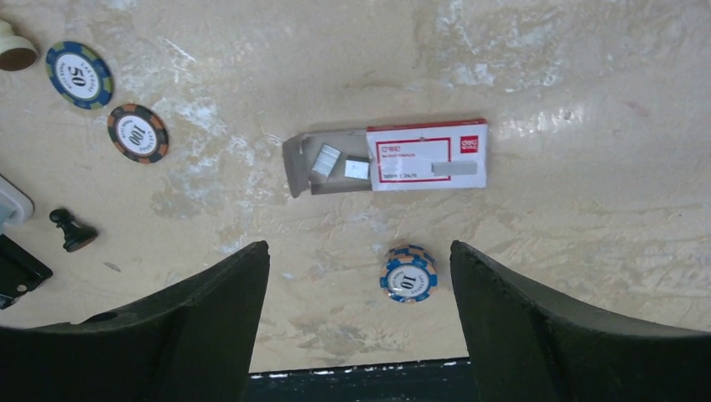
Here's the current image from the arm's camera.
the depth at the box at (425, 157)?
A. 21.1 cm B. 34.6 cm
A. 21.1 cm
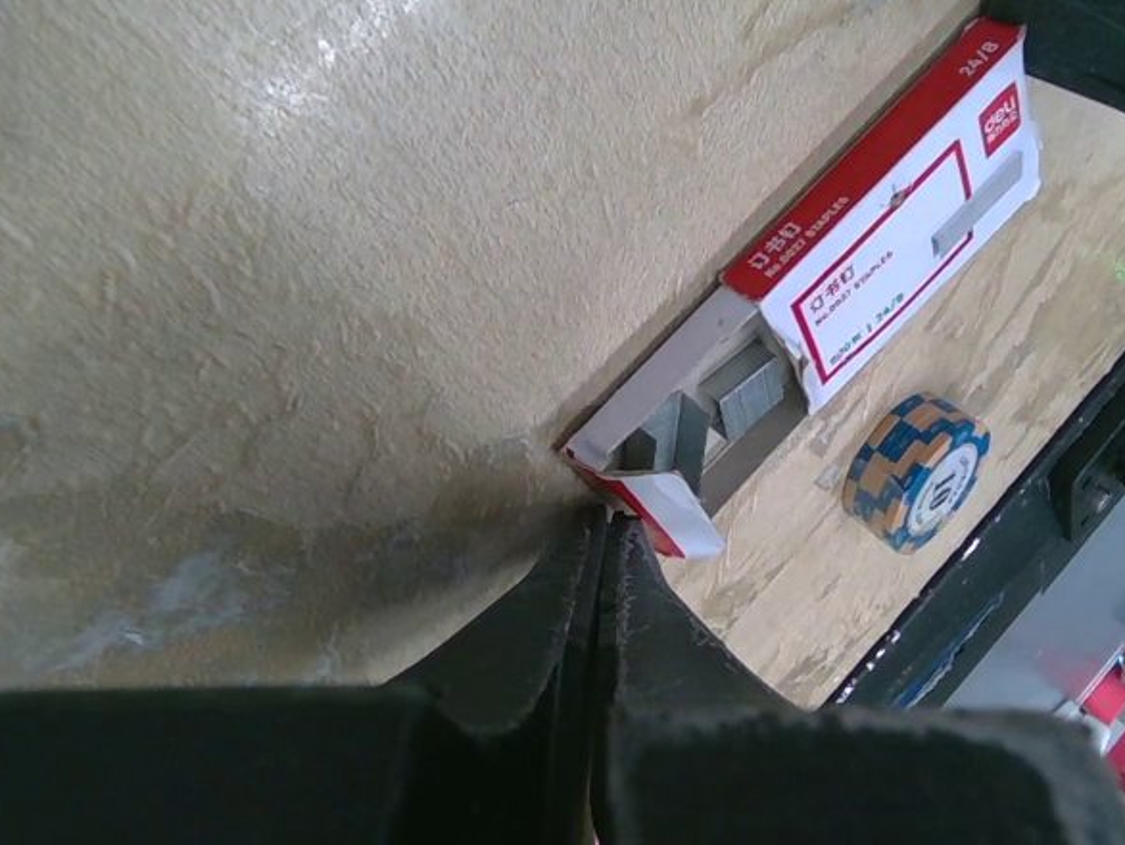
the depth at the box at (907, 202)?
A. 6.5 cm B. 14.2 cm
B. 14.2 cm
